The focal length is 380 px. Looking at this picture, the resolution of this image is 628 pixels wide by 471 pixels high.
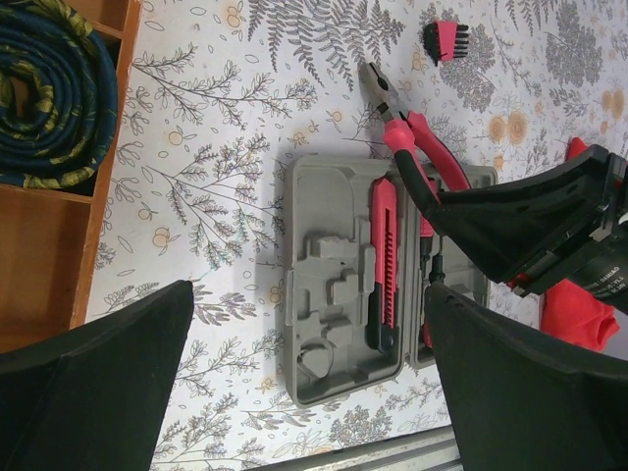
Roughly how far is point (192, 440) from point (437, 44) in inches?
15.99

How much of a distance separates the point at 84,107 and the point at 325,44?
194 millimetres

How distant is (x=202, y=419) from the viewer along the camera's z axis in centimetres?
28.9

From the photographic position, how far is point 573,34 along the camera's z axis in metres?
0.501

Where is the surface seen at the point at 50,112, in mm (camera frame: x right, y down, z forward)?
(-131, -63, 186)

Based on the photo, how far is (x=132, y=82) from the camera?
0.780 ft

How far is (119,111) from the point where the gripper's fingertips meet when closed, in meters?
0.132

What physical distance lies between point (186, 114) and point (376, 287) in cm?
21.1

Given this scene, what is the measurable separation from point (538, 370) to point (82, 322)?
0.695 ft

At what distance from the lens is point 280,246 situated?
0.307 m

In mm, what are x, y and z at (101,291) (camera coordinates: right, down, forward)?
(-137, 33, 242)

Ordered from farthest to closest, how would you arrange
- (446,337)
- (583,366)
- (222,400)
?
(222,400)
(446,337)
(583,366)

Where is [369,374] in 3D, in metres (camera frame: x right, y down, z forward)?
(0.049, 0.123, 0.350)

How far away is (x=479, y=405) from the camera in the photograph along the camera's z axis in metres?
0.100

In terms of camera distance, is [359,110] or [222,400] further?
[359,110]

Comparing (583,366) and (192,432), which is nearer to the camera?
(583,366)

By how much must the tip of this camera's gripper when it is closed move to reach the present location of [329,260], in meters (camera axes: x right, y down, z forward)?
(0.015, -0.002, 0.171)

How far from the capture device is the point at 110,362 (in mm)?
89

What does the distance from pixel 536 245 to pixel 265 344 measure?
0.214 meters

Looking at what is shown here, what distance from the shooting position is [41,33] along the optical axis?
173 millimetres

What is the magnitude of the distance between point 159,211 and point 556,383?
243 millimetres

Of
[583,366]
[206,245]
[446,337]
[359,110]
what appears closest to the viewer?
[583,366]

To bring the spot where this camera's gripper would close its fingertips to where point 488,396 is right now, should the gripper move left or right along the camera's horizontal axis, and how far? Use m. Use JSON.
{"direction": "right", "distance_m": 0.047}

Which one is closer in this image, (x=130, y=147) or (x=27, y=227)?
(x=27, y=227)

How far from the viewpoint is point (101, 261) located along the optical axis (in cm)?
24.0

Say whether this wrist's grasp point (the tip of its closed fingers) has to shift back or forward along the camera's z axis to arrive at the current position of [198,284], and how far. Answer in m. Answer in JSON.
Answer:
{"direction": "forward", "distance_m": 0.126}

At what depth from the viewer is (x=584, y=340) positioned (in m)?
0.536
